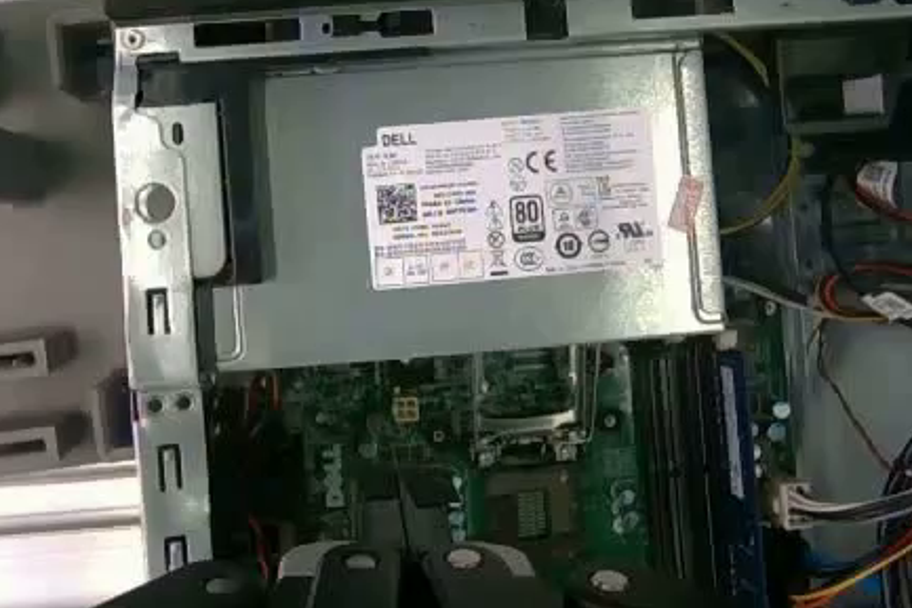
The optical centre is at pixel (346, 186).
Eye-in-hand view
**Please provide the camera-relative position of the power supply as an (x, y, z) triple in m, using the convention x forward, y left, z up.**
0.220, -0.037, -0.005

